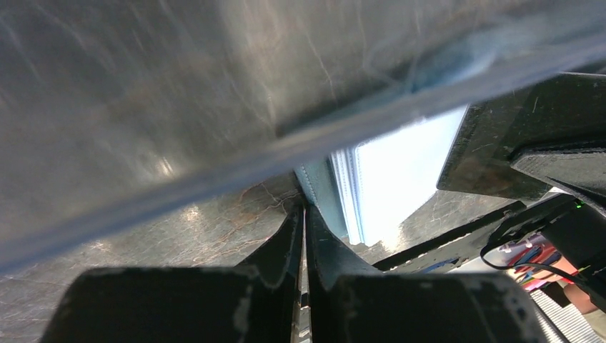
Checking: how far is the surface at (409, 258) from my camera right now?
About 30.0 centimeters.
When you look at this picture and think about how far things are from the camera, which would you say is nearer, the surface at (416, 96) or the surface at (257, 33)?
The surface at (257, 33).
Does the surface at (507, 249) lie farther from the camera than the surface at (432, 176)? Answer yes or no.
Yes.
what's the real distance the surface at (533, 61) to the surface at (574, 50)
About 2.7 centimeters.
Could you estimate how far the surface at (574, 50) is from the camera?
About 13.8 centimeters.
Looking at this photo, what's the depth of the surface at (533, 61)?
About 13.0 centimeters.
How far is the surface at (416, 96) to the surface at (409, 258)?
About 22.1 centimeters.
